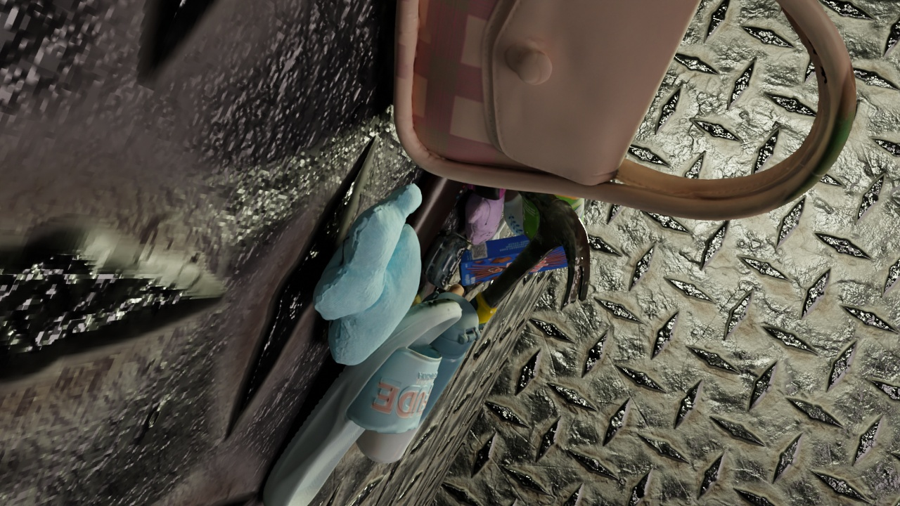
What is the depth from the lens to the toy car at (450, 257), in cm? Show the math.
Edges: (458, 233), (432, 285)
Real size parallel to the image plane ≈ 6.0 cm
Size in pixels = √((458 − 432)² + (285 − 233)²) = 58 px
Focal length ≈ 650 px
Depth = focal length × real size ÷ size in pixels = 650 × 6.0 ÷ 58 = 67.2 cm
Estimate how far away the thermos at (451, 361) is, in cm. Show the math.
Edges: (463, 288), (369, 458)
Real size parallel to the image plane ≈ 21.1 cm
Size in pixels = √((463 − 369)² + (458 − 288)²) = 194 px
Depth = focal length × real size ÷ size in pixels = 650 × 21.1 ÷ 194 = 70.7 cm
